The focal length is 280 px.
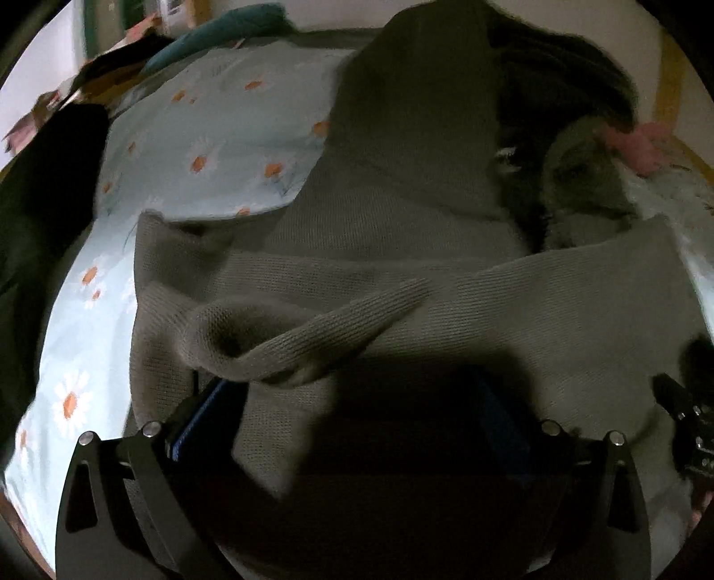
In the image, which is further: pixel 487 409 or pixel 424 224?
pixel 424 224

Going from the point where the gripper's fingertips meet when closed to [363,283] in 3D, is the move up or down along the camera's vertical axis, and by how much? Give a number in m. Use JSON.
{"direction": "up", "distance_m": 0.042}

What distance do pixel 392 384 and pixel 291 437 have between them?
4.6 cm

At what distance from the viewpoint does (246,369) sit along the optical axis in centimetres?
9.0

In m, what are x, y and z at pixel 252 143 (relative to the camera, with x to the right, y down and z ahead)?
(-0.119, -0.179, 0.267)

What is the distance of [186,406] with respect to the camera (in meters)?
0.078

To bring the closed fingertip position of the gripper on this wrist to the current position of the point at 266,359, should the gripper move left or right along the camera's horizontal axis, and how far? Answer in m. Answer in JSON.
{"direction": "left", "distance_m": 0.031}

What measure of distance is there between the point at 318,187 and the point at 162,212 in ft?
0.714

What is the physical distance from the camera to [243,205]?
0.774 feet

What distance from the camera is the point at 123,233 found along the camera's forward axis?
0.232 metres

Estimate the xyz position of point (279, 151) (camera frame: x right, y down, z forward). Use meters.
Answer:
(-0.086, -0.166, 0.270)

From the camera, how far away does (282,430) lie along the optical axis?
10.0 centimetres

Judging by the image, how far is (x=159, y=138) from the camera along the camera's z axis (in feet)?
0.851

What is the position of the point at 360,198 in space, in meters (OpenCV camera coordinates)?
(0.003, -0.061, 0.160)

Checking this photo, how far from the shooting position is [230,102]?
263 mm

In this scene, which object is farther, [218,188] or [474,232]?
[218,188]

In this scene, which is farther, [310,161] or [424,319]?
[310,161]

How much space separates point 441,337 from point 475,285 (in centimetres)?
2.5

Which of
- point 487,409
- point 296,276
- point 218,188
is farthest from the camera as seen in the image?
point 218,188

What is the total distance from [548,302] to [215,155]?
34.8 cm

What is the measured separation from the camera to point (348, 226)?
0.152 m

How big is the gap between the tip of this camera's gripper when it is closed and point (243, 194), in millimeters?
217

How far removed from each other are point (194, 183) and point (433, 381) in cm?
32.2

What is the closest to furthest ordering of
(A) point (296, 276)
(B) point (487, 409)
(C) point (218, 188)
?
(B) point (487, 409) → (A) point (296, 276) → (C) point (218, 188)

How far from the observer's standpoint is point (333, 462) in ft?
0.301

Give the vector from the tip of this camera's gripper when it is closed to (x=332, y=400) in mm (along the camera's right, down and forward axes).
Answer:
(-9, 7, -23)

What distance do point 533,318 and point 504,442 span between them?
0.055 metres
